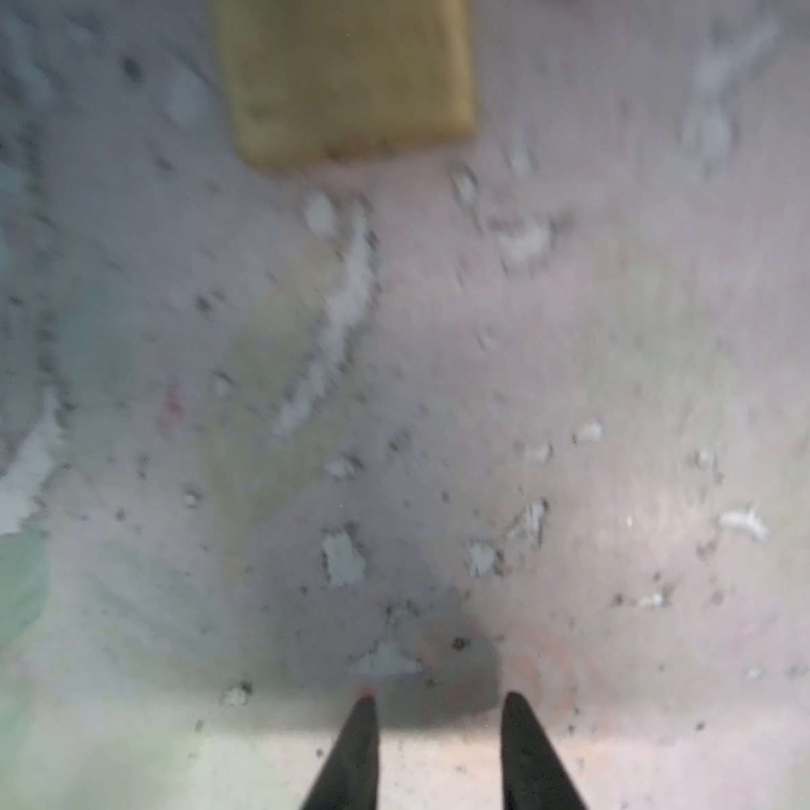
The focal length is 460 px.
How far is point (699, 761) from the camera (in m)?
0.10
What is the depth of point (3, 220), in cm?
7.8
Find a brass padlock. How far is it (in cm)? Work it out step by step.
Position in the image: (352, 77)
Opposite edges: (223, 86), (471, 64)
Size in the image = √((471 - 223)² + (86 - 64)²) = 249 px
True size ≈ 3.4 cm
Depth = focal length × true size / size in the image = 460 × 3.4 / 249 = 6.3 cm
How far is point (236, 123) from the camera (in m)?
0.06
